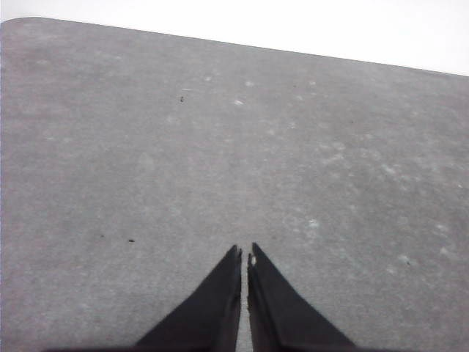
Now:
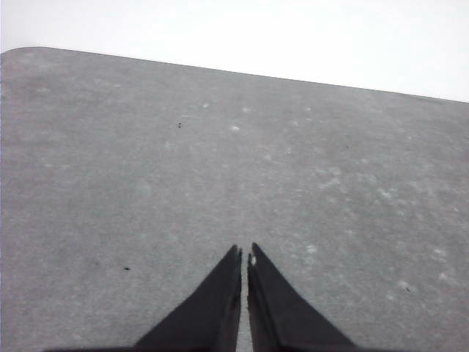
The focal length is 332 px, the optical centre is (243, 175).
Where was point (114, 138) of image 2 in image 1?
[116, 112]
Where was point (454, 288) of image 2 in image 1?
[454, 263]
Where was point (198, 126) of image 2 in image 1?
[201, 100]
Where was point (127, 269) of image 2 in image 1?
[132, 241]
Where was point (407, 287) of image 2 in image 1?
[407, 261]
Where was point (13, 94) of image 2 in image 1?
[13, 66]
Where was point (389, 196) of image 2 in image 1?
[393, 171]
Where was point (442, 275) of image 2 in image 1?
[443, 250]
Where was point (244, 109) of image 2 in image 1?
[247, 83]
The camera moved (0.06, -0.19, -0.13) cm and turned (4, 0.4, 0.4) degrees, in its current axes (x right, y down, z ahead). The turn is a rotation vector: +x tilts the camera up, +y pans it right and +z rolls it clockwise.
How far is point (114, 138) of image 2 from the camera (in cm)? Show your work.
In image 1: (116, 112)
Lens distortion: small
Corrected for the turn = (116, 112) rotated by (-4, -0.4, -0.4) degrees = (114, 136)
Shift in y = 136 - 138 = -2 px, too small to triangulate
Depth by eye ≈ 40.2 cm
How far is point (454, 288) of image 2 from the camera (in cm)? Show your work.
In image 1: (454, 263)
Lens distortion: small
Corrected for the turn = (454, 263) rotated by (-4, -0.4, -0.4) degrees = (456, 286)
Shift in x = 456 - 454 = 2 px, too small to triangulate
Depth by eye ≈ 28.0 cm
